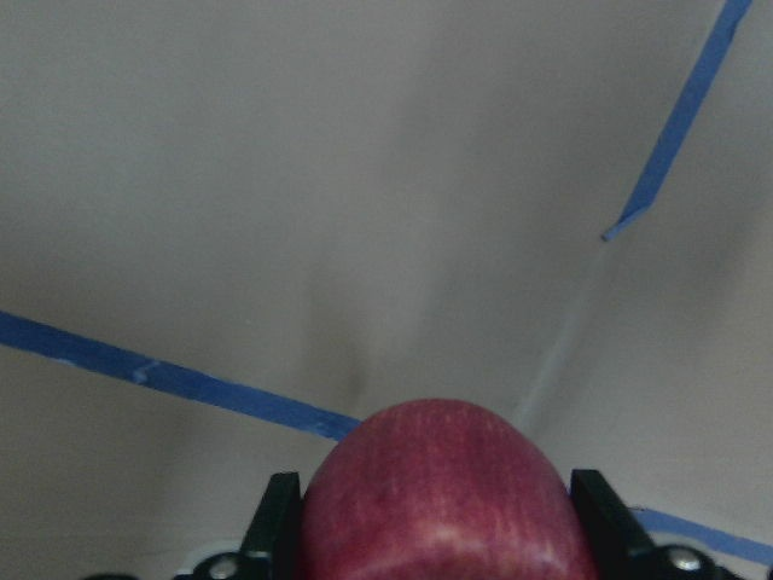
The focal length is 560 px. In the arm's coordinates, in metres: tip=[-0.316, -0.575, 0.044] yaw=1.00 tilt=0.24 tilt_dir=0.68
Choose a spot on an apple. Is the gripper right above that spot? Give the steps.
Apple: at (433, 492)
Where the gripper would land: (396, 427)
Gap right in the image ≈ -0.011 m (measured parallel to the ground, though from here the point appears right of the landing spot)
Gap up in the image ≈ 0.021 m (measured parallel to the ground, though from here the point appears below the landing spot)
Image right, in the arm's axes = (cos(yaw), sin(yaw)) = (cos(1.00), sin(1.00)) = (0.540, 0.841)
Image up, in the arm's axes = (-sin(yaw), cos(yaw)) = (-0.841, 0.540)
Move = gap right * image right + gap up * image up = -0.011 * (0.540, 0.841) + 0.021 * (-0.841, 0.540) = (-0.024, 0.002) m
Goal = tip + move = (-0.316, -0.575) + (-0.024, 0.002) = (-0.340, -0.573) m
Length of the move = sqrt((-0.024)^2 + 0.002^2) = 0.024 m
Lined up (within 0.02 m)? 0.024 >= 0.02, so no
